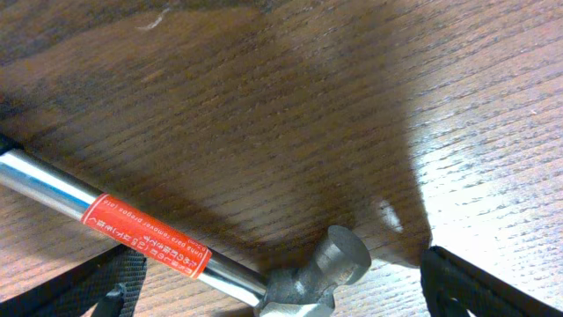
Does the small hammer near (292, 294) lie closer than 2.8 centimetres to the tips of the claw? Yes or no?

yes

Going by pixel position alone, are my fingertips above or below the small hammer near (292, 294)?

above

